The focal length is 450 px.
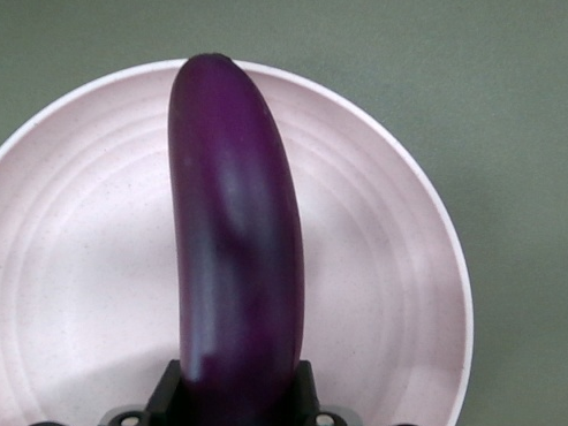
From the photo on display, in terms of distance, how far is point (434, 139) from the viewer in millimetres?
191

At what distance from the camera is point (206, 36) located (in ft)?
0.608

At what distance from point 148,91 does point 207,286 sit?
0.080m

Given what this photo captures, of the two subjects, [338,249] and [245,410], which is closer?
[245,410]

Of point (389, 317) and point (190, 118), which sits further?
point (389, 317)

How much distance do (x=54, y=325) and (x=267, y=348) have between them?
0.097m

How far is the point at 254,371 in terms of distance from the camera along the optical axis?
0.130m

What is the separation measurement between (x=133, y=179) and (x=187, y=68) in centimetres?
5.9

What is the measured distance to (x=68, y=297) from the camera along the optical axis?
17.4cm

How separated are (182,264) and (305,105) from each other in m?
0.073

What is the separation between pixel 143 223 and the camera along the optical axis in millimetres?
176

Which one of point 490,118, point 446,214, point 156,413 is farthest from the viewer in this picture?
point 490,118

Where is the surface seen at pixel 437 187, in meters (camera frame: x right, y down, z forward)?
(0.065, -0.011, 0.191)

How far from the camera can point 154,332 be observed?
0.579 feet

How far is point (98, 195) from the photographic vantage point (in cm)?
17.4

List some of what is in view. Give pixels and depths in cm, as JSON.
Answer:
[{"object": "pink plate", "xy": [33, 282], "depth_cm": 17.1}, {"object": "eggplant", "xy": [236, 269], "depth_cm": 12.7}]

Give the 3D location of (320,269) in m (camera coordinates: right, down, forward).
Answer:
(0.015, 0.023, 0.180)

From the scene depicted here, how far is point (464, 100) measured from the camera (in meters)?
0.191
